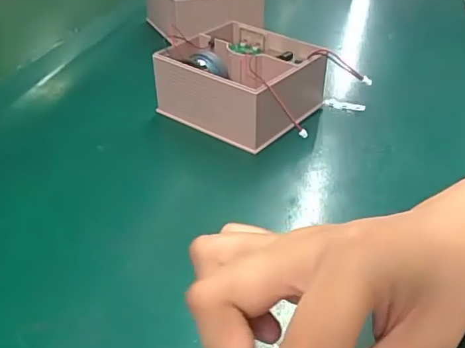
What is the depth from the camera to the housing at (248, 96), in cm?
41.4
